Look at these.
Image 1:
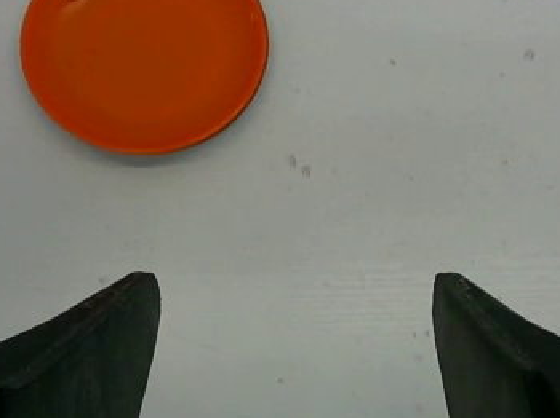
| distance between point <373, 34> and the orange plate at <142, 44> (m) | 0.153 |
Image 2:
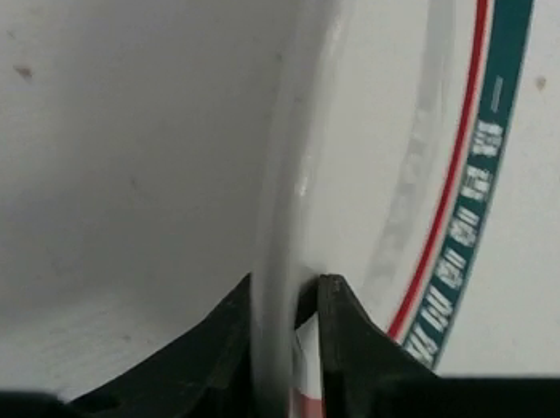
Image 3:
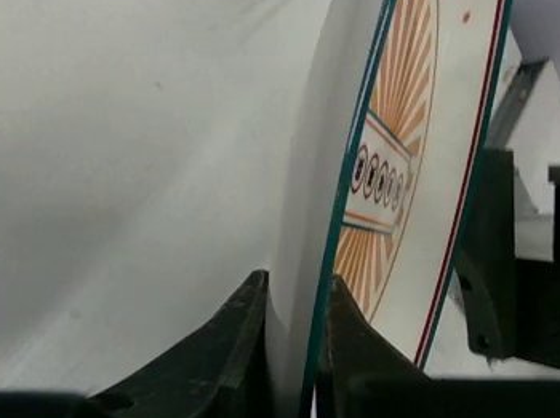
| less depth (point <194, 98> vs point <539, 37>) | point <194, 98> |
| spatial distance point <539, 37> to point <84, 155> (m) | 0.631 |
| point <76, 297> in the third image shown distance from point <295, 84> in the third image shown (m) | 0.225 |
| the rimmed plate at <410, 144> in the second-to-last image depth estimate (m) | 0.231 |
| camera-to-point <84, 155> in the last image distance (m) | 0.348 |
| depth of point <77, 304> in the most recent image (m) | 0.338 |
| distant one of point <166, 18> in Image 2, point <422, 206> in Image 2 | point <422, 206> in Image 2 |
